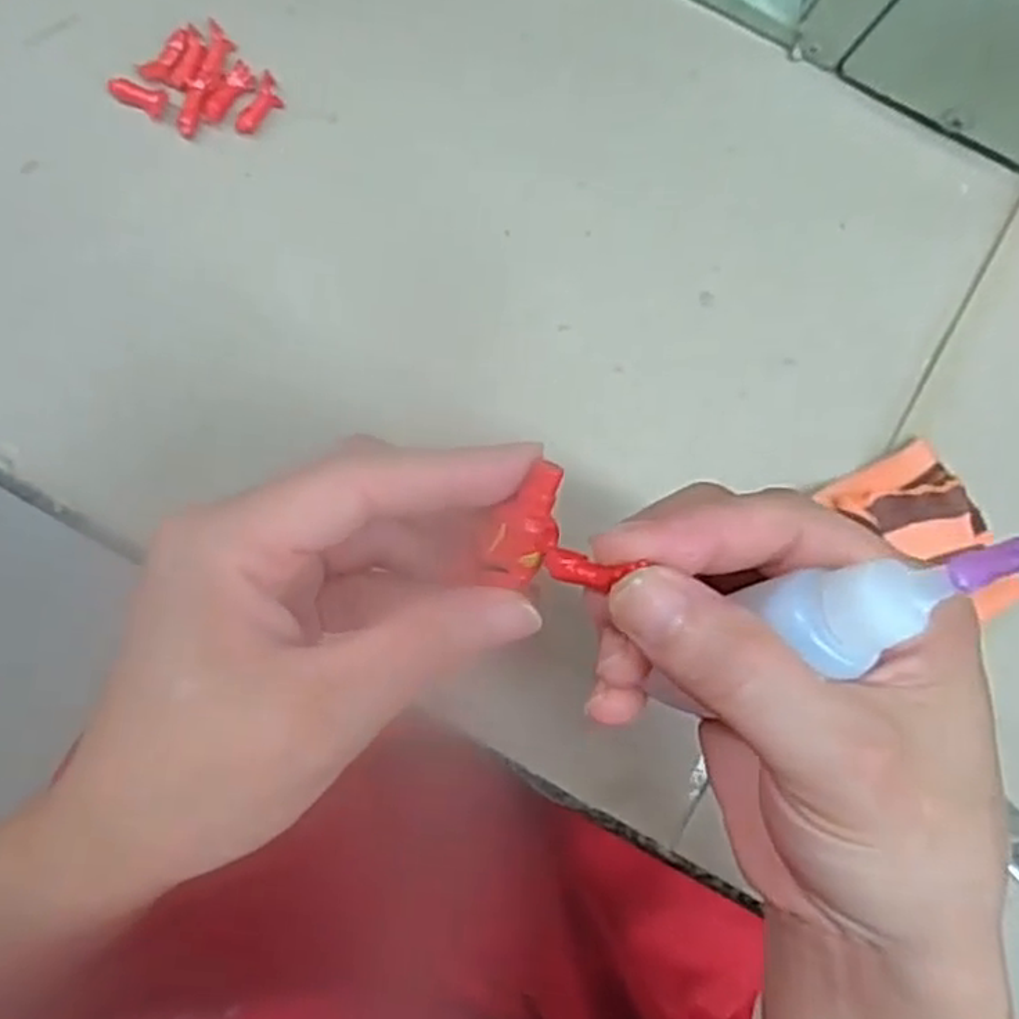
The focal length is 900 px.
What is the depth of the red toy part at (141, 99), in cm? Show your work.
Edges: (108, 81), (168, 110)
Real span ~ 2.3 cm
Span in pixels = sqrt((168 - 108)**2 + (110 - 81)**2) = 67 px
Depth = focal length * real span / span in pixels = 900 * 2.3 / 67 = 30.9 cm
